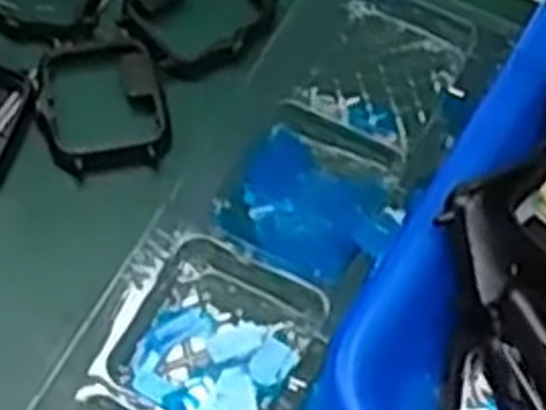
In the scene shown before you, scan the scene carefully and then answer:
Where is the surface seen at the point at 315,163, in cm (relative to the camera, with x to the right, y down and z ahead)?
(1.3, -1.3, 35.1)

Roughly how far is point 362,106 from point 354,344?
10.2 cm

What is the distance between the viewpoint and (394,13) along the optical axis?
1.253 feet

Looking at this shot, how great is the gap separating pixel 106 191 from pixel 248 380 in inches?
2.84

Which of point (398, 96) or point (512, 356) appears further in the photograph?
point (398, 96)

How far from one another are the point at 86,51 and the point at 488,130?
127 mm

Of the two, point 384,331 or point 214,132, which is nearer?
point 384,331

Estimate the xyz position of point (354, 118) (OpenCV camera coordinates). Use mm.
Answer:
(25, -27, 359)

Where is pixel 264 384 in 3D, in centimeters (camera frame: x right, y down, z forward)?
(-0.2, 4.9, 31.4)

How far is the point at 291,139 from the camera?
0.355m

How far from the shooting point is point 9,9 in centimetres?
36.9

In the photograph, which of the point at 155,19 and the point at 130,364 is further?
the point at 155,19

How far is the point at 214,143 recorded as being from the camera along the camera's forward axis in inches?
13.74

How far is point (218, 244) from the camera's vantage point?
33.0 centimetres

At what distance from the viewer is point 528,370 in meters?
0.285

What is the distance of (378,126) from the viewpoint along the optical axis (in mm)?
359

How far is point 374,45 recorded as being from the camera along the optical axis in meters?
0.376

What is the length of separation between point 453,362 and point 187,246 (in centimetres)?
8.0

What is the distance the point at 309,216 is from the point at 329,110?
0.037 meters

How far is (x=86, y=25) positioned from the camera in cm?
36.7

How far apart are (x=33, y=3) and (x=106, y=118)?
51 mm
